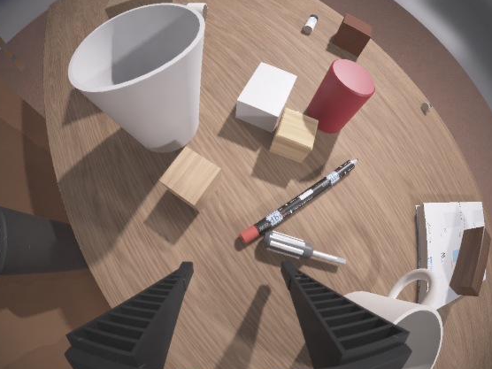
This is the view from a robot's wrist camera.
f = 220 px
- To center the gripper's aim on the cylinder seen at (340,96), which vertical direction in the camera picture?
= up
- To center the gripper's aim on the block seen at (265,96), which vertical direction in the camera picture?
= up
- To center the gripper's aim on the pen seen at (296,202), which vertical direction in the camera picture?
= up
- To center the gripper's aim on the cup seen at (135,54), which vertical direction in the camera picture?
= up
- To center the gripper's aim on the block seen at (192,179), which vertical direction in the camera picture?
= up
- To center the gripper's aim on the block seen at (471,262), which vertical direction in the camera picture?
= down
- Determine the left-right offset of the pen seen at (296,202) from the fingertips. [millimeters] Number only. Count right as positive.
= 50
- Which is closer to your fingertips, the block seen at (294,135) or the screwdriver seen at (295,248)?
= screwdriver
